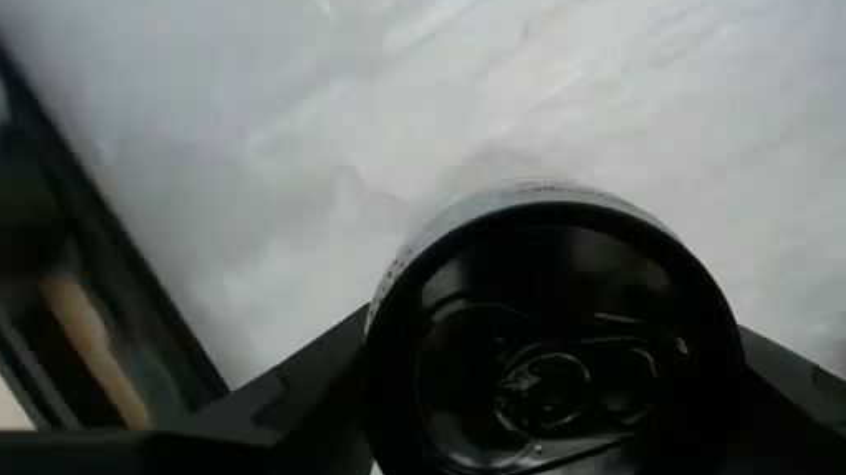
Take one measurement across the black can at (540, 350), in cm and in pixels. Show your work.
True size: about 5.2 cm
Opposite edges: (366, 350), (740, 350)
Size in the image = 740 - 366 = 374 px
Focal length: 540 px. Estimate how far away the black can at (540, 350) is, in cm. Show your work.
Distance = focal length * true size / size in the image = 540 * 5.2 / 374 = 7.5 cm
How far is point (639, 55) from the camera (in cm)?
22.3
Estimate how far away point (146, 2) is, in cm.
23.1
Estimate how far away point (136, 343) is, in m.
0.225
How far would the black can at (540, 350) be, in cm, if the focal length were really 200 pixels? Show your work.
Distance = focal length * true size / size in the image = 200 * 5.2 / 374 = 2.8 cm
